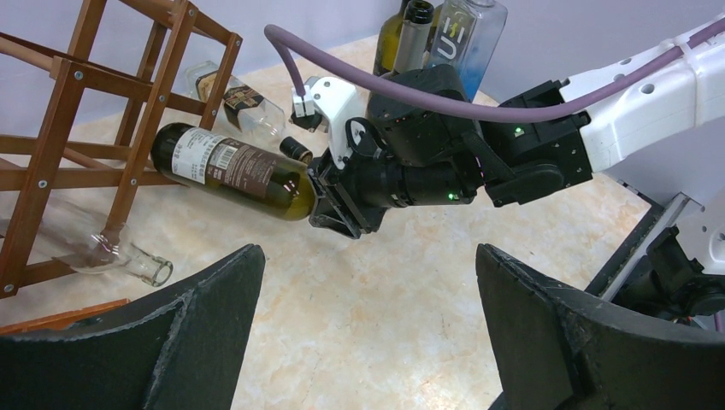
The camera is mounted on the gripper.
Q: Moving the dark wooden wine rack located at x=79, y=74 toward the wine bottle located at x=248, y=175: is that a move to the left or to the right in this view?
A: right
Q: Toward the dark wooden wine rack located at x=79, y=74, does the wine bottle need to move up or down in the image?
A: up
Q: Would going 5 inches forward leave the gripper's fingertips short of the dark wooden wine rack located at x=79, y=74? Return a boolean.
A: true
